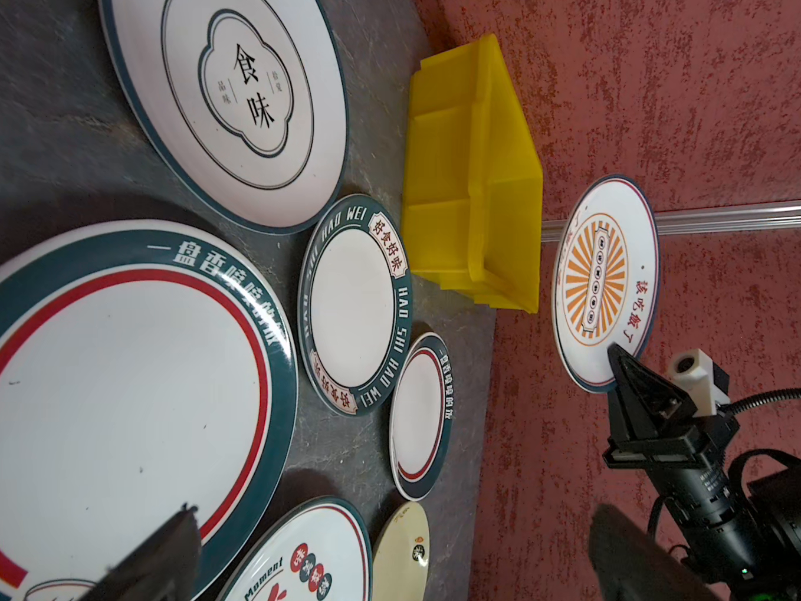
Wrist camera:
Please say which is farther from the gripper's fingertips: the red-print plate at pixel (286,588) or the big green-rimmed plate at pixel (78,429). The red-print plate.
If you compare how far the white plate at pixel (226,82) and the sunburst plate at pixel (601,281) are from the gripper's fingertips, which one is farther? The sunburst plate.
What is the depth of the white plate at pixel (226,82) relative to the small green-rimmed plate at pixel (353,303), as seen from the camera: closer or farther? Closer.
Which side is the sunburst plate at pixel (601,281) on compared to the small green-rimmed plate at pixel (353,303) in the image, right or left? Right.
Against the small green-rimmed plate at pixel (353,303), is the white plate at pixel (226,82) down or up in the picture? Up.
